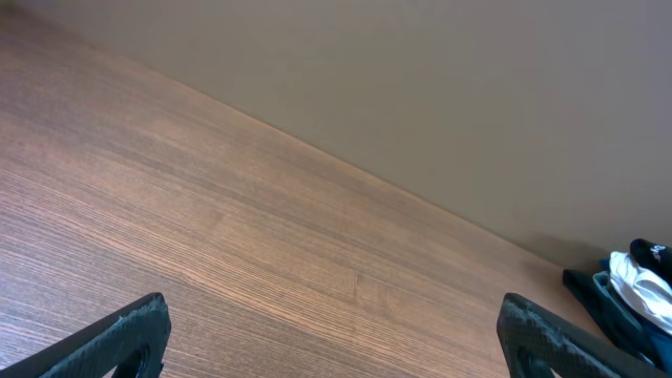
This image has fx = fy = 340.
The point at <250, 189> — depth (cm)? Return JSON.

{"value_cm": 43.0}

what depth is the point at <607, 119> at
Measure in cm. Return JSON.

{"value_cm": 54.8}

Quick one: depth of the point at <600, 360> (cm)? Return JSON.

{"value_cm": 6.0}

